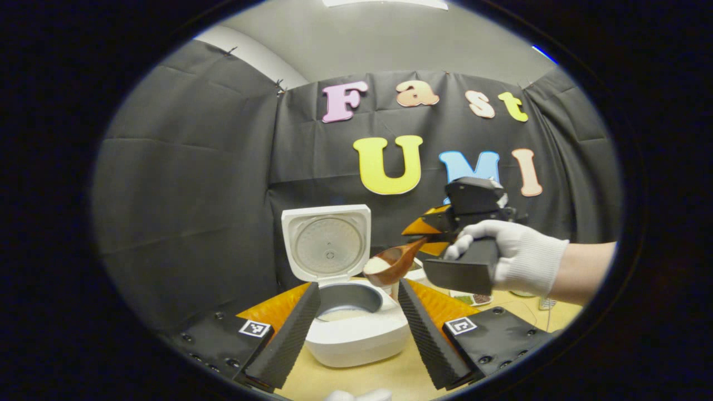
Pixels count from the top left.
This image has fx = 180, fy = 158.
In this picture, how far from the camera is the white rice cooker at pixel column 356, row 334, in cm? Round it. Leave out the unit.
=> 28
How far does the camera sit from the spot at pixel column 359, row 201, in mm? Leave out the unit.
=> 927
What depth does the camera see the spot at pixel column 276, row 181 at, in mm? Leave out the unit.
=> 993
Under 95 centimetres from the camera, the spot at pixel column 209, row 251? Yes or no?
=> Yes
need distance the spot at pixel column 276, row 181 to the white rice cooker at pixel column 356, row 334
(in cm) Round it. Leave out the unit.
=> 98
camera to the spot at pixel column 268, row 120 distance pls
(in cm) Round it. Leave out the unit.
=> 95
